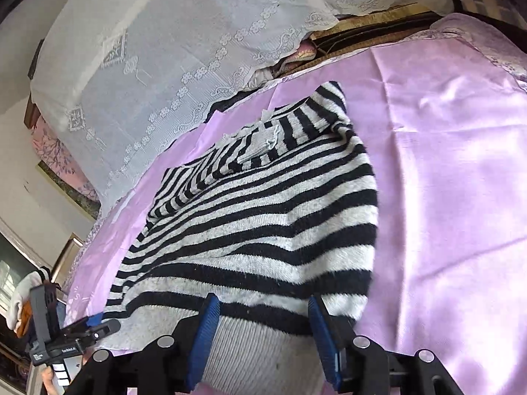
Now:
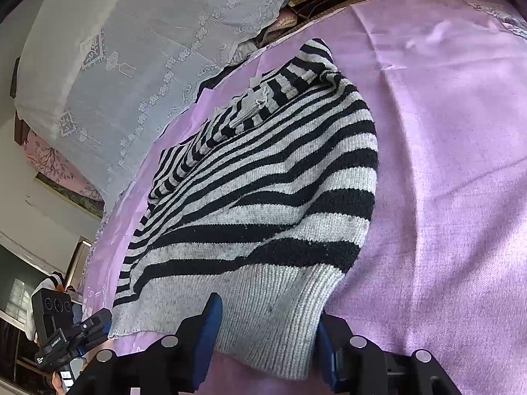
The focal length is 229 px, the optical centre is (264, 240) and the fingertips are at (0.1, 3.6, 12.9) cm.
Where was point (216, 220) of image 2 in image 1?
[218, 263]
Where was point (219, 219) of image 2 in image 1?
[220, 263]
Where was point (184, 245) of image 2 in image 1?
[183, 280]
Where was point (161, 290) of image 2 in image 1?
[156, 318]
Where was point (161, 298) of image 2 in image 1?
[155, 325]
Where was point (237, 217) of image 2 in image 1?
[238, 265]
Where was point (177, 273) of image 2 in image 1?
[173, 305]
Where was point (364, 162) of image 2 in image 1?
[363, 240]
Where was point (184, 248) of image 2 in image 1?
[183, 283]
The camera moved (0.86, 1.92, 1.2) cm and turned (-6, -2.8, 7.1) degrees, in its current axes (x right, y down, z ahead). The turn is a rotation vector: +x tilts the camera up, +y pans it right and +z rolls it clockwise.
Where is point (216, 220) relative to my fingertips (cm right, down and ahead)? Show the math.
In image 1: (218, 263)
Lens distortion: small
Corrected for the turn = (218, 263) rotated by (6, 2.8, -7.1) degrees = (231, 244)
Disparity in y = 244 - 220 = 24 px
Pixels from centre = 244 - 240 = 4 px
Depth = (focal length * move down - pixels from centre * move ahead) / disparity = (229 * 1.92 - 4 * 1.2) / 24 = (439.68 - 4.8) / 24 = 434.88 / 24 = 18.1 cm
Right of the camera = (x - centre x) * depth / focal length = (216 - 264) * 18.1 / 229 = -3.8 cm
Down from the camera = (y - centre y) * depth / focal length = (220 - 240) * 18.1 / 229 = -1.6 cm
Offset = (right, down, depth) - fingertips = (-3.8, -1.6, 18.1) - (0.1, 3.6, 12.9) = (-3.9, -5.2, 5.2) cm
Would closing now pinch that exact spot? no
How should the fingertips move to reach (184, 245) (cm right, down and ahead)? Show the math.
In image 1: (183, 280)
Lens distortion: too large to triangulate
Depth by eye: about 18.5 cm
Right of the camera: about -6.8 cm
Down from the camera: about 0.4 cm
Offset = (right, down, depth) - fingertips = (-6.8, 0.4, 18.5) - (0.1, 3.6, 12.9) = (-6.9, -3.2, 5.6) cm
Would closing now pinch that exact spot? no
